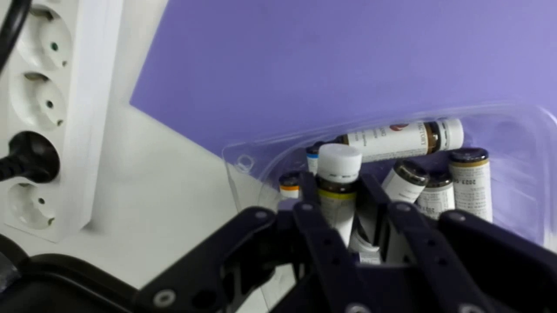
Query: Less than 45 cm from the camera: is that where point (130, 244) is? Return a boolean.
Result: True
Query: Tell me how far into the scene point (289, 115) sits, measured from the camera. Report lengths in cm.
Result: Around 23.8 cm
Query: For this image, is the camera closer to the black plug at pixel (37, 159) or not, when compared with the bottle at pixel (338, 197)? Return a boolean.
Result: False
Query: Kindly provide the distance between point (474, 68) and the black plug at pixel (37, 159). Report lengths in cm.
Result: Around 30.5 cm
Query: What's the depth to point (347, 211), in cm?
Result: Around 16.3 cm
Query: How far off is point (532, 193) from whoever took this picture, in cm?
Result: Around 23.1 cm
